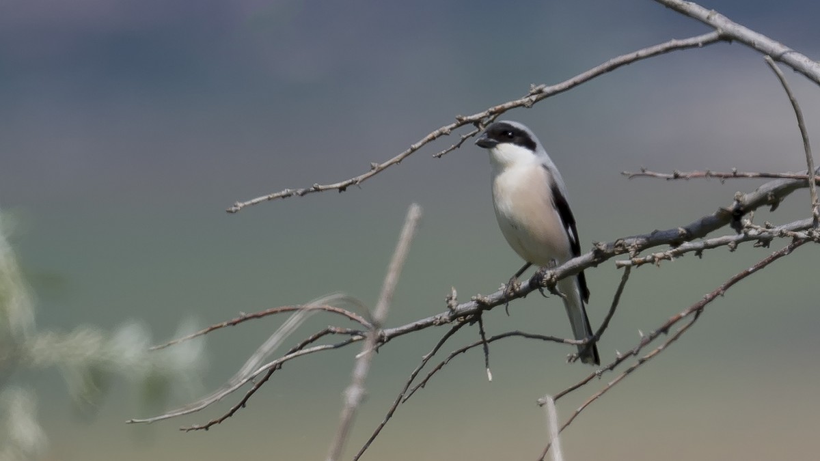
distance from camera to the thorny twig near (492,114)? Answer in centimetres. 82.6
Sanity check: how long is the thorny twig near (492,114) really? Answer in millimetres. 336
